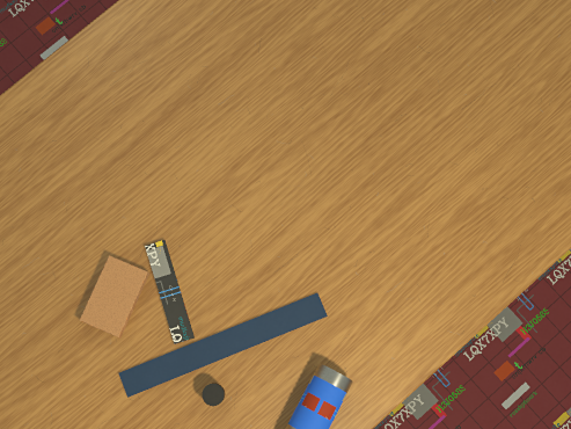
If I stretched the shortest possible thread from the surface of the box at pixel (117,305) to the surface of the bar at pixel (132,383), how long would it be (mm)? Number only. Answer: 37
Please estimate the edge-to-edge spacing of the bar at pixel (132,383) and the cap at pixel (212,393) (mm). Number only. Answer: 21
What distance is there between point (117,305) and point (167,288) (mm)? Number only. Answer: 61
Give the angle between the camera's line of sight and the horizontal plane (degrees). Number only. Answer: 78
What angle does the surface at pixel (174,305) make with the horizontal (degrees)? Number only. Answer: 0
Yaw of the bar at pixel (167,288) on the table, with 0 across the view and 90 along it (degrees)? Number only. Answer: 72
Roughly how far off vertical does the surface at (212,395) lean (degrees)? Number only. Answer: 90
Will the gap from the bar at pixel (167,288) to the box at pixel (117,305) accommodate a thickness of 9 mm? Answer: no
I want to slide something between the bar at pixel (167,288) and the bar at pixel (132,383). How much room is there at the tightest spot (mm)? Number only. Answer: 5
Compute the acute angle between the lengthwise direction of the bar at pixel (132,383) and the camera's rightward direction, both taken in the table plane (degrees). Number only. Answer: 22
